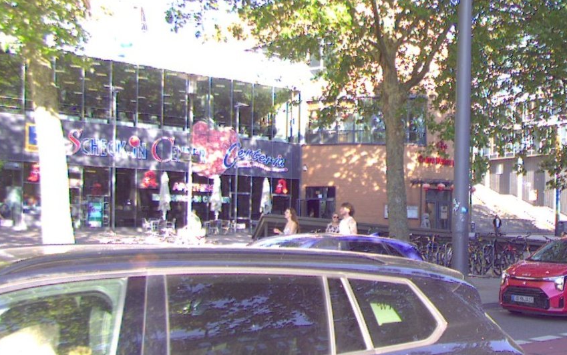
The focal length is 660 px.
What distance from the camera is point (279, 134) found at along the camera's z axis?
49.1 m

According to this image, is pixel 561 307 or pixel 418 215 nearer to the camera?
pixel 561 307

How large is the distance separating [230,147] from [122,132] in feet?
22.1

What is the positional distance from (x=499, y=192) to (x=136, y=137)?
48600 mm

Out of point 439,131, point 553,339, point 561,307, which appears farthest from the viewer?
point 439,131

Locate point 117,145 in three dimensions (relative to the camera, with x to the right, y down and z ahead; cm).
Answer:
(-953, -173, 4160)

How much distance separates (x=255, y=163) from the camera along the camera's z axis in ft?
150

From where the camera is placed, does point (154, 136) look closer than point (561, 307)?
No

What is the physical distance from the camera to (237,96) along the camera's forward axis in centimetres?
5255

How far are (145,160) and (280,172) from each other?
29.7 ft

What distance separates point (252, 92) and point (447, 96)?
93.8ft

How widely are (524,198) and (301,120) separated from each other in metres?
39.5

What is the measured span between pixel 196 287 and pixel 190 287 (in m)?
0.02

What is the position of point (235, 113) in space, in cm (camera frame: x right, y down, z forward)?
(-289, -390, 4391)

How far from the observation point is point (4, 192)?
39527 millimetres

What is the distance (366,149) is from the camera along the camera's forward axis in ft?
148

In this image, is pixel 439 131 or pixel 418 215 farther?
pixel 418 215

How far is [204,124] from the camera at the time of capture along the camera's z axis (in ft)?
145

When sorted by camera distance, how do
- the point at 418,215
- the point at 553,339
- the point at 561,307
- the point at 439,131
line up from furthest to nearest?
1. the point at 418,215
2. the point at 439,131
3. the point at 561,307
4. the point at 553,339

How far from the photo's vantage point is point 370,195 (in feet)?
147

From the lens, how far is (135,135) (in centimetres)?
4219

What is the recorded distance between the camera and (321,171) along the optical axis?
4623 cm

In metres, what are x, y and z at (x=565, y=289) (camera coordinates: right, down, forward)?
(4.78, 1.81, 10.58)
